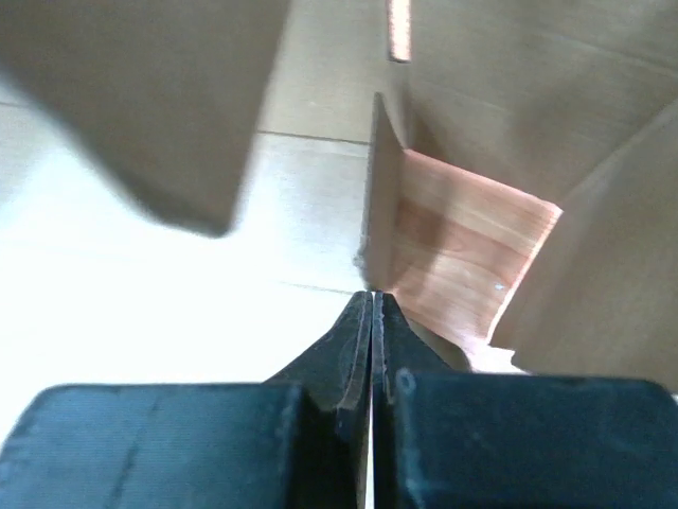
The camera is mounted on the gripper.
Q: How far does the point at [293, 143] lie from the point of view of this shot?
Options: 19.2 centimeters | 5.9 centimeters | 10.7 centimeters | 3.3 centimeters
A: 19.2 centimeters
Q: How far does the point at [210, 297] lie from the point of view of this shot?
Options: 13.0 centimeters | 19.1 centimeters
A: 19.1 centimeters
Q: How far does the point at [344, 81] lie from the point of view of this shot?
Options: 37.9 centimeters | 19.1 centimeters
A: 19.1 centimeters
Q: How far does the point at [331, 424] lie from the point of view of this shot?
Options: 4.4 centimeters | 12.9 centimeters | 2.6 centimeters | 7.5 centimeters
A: 4.4 centimeters
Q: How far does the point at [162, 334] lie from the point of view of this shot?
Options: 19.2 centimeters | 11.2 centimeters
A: 19.2 centimeters
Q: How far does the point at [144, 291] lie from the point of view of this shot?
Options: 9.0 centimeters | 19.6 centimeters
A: 19.6 centimeters
